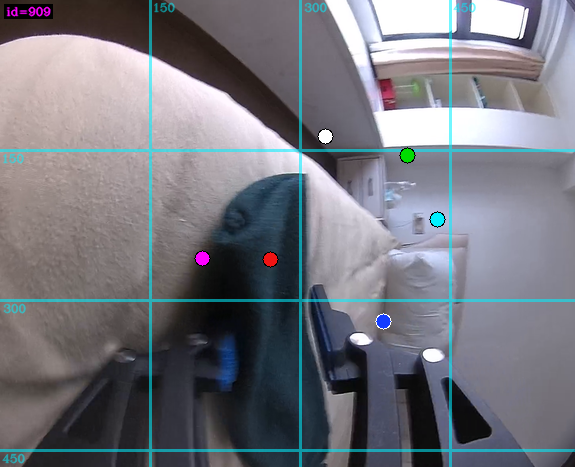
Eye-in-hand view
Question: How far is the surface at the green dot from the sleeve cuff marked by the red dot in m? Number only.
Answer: 1.94

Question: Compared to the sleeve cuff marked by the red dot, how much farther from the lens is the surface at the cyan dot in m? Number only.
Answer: 1.61

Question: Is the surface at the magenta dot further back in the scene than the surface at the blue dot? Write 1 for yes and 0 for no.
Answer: 0

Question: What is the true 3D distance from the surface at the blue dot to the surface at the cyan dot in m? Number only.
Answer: 1.11

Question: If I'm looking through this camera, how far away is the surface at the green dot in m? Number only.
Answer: 1.70

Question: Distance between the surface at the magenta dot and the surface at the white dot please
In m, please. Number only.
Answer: 1.64

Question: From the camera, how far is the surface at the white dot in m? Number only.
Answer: 1.58

